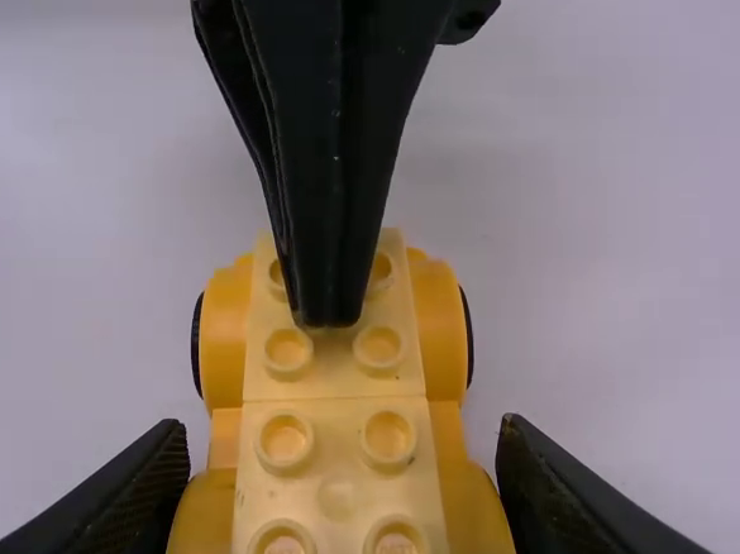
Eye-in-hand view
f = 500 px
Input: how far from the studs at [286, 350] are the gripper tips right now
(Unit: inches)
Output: 1 in
